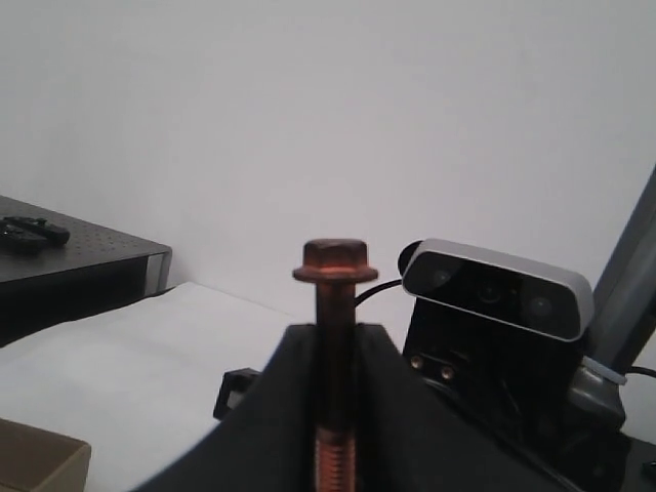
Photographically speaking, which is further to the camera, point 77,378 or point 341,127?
point 341,127

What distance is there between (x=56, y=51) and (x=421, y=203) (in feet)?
2.45

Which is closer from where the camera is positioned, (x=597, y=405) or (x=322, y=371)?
(x=322, y=371)

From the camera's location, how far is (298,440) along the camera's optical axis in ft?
0.25

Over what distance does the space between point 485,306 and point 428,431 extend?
15.0 cm

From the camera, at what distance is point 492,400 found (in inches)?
8.24

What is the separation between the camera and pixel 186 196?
0.91m

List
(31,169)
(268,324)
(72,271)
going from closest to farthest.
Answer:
(72,271), (268,324), (31,169)

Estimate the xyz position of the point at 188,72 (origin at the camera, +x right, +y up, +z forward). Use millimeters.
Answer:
(-246, 266, 891)

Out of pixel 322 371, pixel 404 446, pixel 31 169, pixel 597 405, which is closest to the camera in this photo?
pixel 404 446

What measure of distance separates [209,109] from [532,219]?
56.0cm

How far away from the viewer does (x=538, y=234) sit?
74.2 centimetres

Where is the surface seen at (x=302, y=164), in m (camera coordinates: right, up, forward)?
(-0.043, 0.100, 0.842)

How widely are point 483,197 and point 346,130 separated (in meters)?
0.24

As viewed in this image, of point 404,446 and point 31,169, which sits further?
point 31,169

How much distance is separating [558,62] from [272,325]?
573mm

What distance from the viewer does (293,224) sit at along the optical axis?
2.807ft

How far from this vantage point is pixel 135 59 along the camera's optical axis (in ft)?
3.02

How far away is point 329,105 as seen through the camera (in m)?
0.82

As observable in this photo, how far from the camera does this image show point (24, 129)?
1009 millimetres

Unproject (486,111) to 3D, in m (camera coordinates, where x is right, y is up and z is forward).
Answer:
(0.233, 0.167, 0.751)

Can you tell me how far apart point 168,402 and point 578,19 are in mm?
713

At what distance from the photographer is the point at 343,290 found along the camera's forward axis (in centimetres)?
12.4
